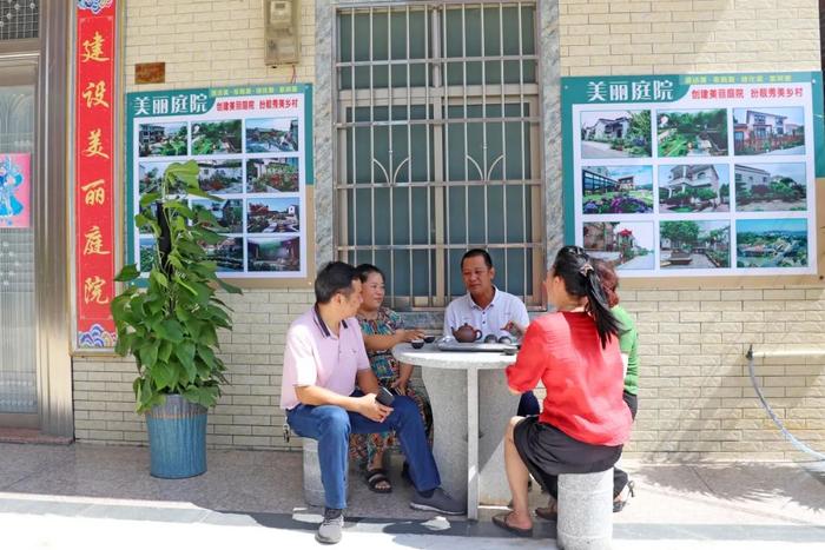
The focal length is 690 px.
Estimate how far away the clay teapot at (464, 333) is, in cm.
375.4
